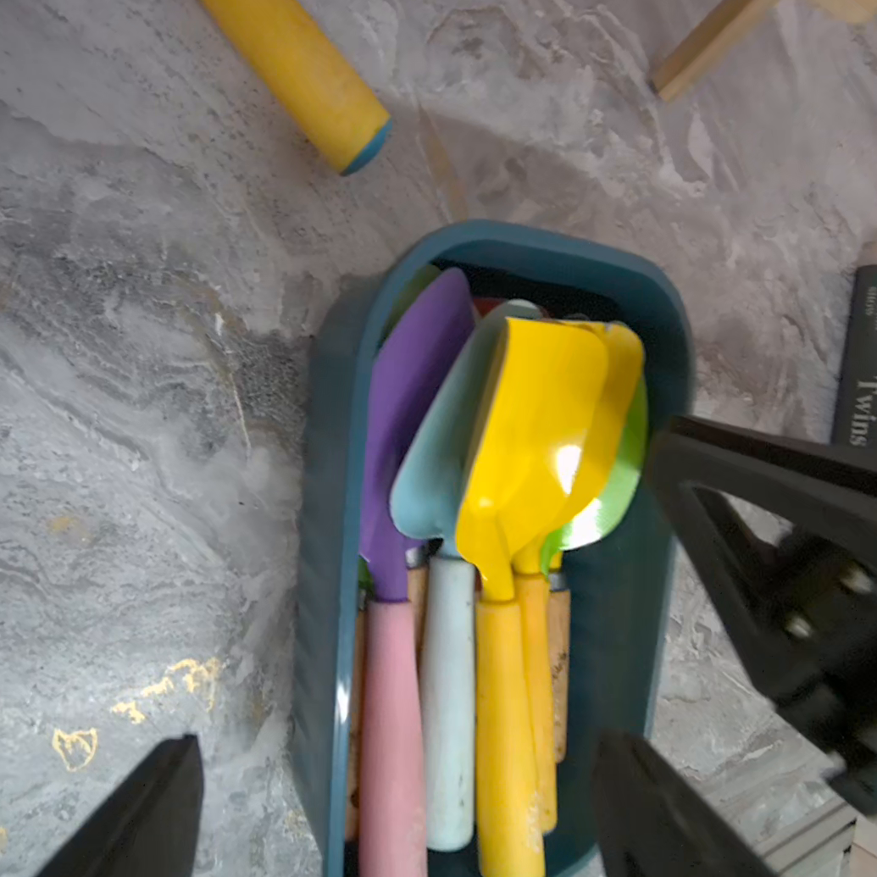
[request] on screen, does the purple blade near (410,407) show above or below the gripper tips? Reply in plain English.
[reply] In the photo, the purple blade near (410,407) is above the gripper tips.
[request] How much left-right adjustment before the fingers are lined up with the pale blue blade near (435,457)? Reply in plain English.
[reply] My estimate is 0.5 inches right.
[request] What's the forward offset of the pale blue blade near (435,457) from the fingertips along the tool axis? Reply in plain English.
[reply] Roughly 4.6 inches.
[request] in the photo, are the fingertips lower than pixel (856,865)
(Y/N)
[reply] N.
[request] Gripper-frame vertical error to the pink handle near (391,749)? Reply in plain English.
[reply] It's 3.8 inches down in the gripper's frame.
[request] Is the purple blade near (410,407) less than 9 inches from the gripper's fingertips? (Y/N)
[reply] Y
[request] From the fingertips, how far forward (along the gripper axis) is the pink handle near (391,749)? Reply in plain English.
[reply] 2.7 inches.
